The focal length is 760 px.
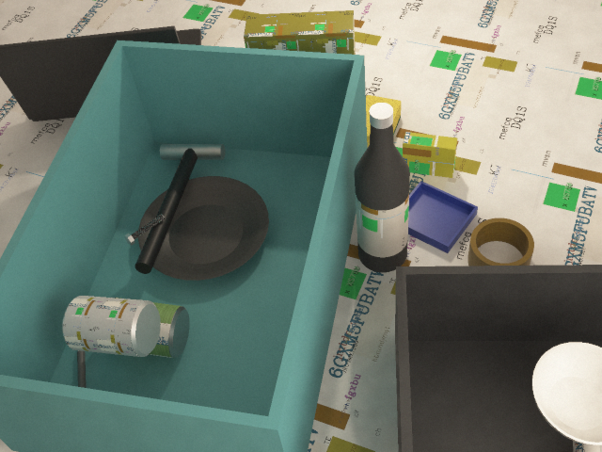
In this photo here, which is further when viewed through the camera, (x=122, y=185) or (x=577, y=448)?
(x=122, y=185)

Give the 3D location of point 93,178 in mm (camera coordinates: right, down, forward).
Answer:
(-317, -73, 1164)

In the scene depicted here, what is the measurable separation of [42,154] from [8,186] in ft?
0.28

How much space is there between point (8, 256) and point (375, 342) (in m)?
0.51

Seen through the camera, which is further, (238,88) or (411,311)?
(238,88)

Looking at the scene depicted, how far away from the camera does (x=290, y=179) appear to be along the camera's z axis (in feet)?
4.26

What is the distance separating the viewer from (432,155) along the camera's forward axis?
4.069ft

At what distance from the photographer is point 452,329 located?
3.462ft

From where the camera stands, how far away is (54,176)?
1.05m

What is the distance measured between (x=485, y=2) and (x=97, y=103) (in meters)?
0.84

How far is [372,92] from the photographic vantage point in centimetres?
141.6

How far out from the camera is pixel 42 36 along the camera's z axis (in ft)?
5.30

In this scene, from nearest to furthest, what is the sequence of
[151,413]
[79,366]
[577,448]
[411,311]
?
1. [151,413]
2. [577,448]
3. [411,311]
4. [79,366]

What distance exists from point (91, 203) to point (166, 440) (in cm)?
43.3

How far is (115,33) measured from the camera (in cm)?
126.0

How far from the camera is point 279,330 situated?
111.6cm

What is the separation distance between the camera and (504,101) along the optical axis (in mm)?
1371

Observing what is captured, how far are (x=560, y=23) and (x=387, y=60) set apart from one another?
0.35 meters

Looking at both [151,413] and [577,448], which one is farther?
[577,448]

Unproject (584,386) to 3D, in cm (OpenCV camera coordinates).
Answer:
(33.5, 19.0, 90.1)

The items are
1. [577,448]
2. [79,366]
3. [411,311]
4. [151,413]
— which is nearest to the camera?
[151,413]

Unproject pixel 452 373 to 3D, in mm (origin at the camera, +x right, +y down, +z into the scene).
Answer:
(209, 203, 1049)

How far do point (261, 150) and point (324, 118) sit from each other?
0.15 meters
